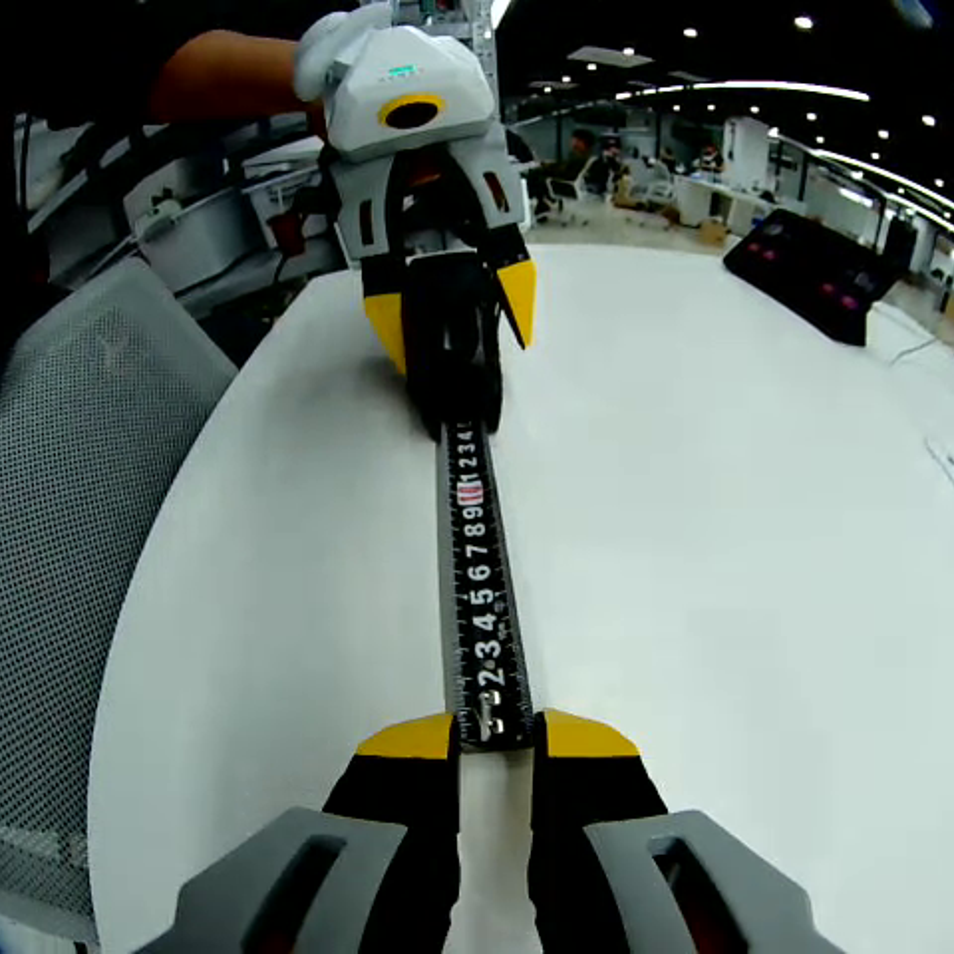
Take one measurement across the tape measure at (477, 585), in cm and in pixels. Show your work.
True span ≈ 2.5 cm
Opposite edges: (441, 590), (508, 581)
Apparent span = √((508 − 441)² + (590 − 581)²) = 68 px
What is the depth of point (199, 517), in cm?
19.3
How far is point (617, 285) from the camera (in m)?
0.367
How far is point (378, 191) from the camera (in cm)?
17.0
